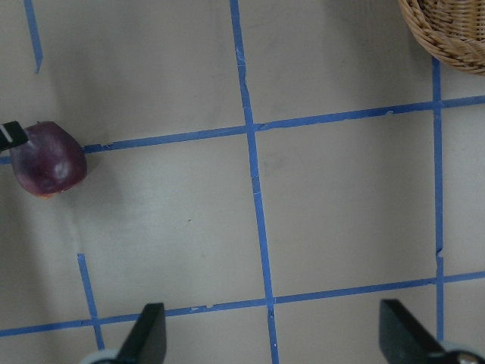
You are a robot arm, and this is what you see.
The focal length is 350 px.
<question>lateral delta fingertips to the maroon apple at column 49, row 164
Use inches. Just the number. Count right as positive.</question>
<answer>-9.1</answer>
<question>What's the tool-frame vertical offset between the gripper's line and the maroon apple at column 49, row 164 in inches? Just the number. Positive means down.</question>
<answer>-2.1</answer>
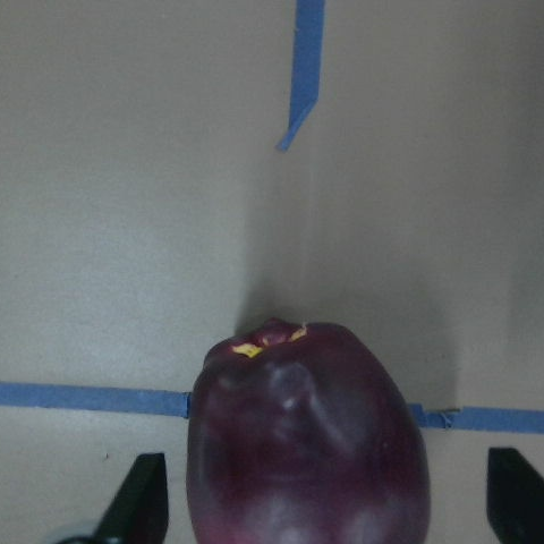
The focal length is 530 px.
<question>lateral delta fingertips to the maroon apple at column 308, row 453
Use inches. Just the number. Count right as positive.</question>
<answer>-0.2</answer>
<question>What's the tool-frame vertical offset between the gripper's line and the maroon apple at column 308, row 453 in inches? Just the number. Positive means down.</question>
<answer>-0.4</answer>
